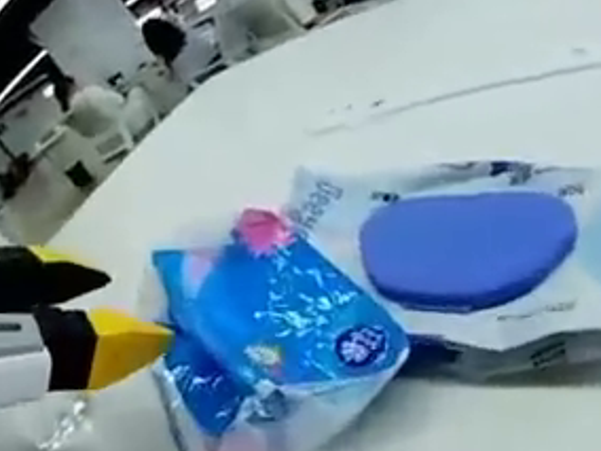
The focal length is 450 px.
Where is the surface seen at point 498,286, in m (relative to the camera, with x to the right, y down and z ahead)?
(0.078, 0.021, 0.163)

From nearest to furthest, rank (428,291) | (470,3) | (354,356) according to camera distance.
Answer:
(354,356), (428,291), (470,3)

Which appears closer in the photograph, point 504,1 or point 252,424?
point 252,424

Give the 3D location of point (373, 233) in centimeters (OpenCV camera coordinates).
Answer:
(3.7, 0.4, 22.7)

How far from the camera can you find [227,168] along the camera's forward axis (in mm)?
448

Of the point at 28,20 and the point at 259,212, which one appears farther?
the point at 28,20

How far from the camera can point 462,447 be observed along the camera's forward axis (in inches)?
5.10

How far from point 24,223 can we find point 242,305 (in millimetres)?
5207

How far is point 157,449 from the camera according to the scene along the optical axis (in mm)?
186

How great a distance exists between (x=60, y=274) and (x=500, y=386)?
20.3cm

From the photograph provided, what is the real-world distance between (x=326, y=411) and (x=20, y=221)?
17.480 feet

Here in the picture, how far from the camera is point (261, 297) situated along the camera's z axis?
0.650 feet

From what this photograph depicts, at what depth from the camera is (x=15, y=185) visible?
4.56 metres

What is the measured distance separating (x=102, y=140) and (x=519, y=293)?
3.26m

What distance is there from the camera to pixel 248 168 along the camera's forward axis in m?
0.42

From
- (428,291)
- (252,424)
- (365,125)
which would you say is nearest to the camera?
(252,424)

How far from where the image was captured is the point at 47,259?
19.5 centimetres

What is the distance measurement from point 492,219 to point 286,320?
10.6 cm

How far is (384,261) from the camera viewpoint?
0.21m

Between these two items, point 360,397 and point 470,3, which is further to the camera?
point 470,3

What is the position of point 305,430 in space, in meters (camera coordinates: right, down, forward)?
(0.003, 0.065, 0.133)

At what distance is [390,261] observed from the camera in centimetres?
20.5

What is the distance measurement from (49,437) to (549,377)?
0.28 meters
